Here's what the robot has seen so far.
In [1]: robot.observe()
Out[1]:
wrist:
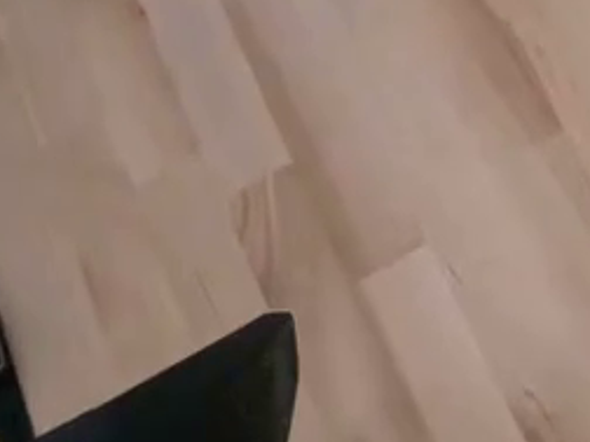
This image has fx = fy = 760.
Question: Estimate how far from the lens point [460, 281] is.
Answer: 39.2 centimeters

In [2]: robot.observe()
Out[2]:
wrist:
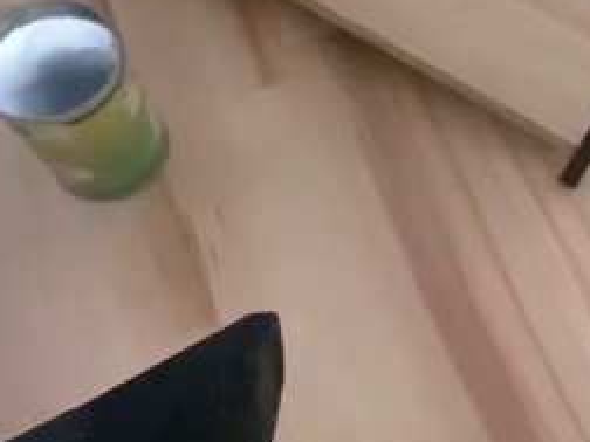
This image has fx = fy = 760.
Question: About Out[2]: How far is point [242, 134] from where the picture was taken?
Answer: 48.2 centimeters

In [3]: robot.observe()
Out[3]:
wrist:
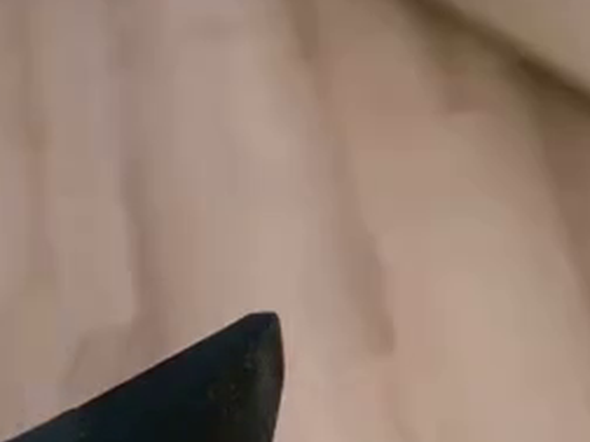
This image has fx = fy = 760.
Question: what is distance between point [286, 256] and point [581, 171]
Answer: 18.6 centimeters

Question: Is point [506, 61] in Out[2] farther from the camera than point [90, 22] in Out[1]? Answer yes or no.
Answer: No

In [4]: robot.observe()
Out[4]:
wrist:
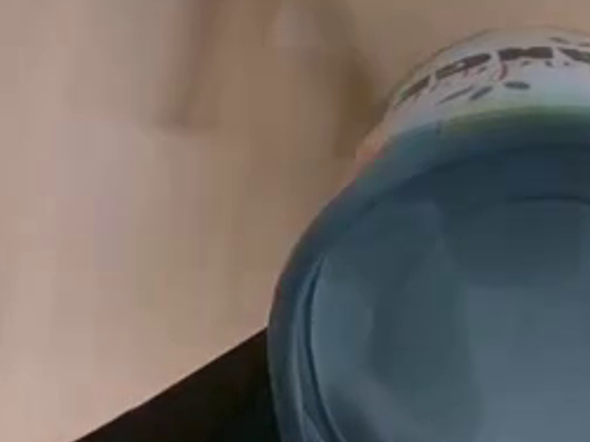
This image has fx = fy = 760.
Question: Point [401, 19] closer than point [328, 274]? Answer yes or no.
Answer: No

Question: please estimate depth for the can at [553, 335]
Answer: 8.3 centimeters

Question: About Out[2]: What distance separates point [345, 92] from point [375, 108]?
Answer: 2.2 centimeters

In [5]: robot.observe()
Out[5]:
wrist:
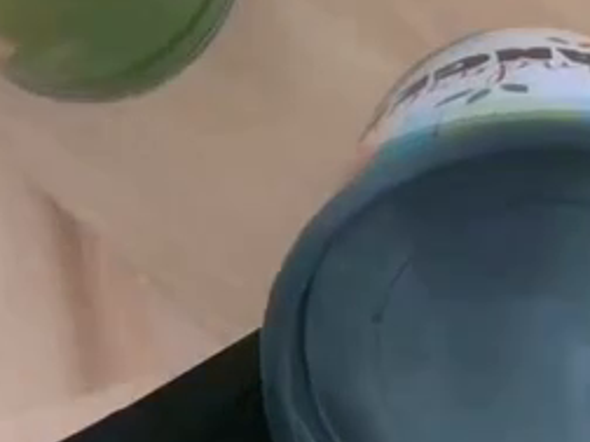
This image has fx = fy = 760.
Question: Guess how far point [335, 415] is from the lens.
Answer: 8.7 centimeters

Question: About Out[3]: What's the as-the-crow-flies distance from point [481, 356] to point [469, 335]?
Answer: 1.4 centimeters

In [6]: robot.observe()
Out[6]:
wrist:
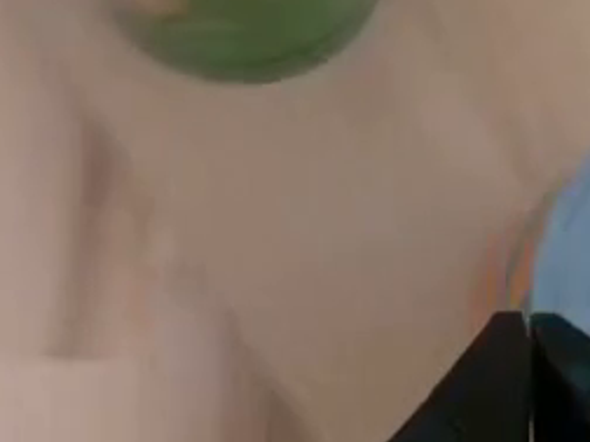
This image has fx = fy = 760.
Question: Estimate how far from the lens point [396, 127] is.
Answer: 17.4 centimeters

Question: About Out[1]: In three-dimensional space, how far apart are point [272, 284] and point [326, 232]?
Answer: 4.1 centimeters

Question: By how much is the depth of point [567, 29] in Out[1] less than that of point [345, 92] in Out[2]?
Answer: 8.8 centimeters

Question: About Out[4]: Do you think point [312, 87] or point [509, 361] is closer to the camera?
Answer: Point [509, 361]

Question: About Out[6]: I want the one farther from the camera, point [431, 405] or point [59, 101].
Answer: Point [59, 101]

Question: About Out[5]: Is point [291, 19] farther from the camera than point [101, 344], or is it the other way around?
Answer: Point [101, 344]

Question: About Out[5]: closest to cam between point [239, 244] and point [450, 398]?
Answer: Point [450, 398]

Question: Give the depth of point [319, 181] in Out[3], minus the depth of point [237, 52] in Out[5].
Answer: 30.1 centimeters

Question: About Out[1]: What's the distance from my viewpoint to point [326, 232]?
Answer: 42.5 centimeters

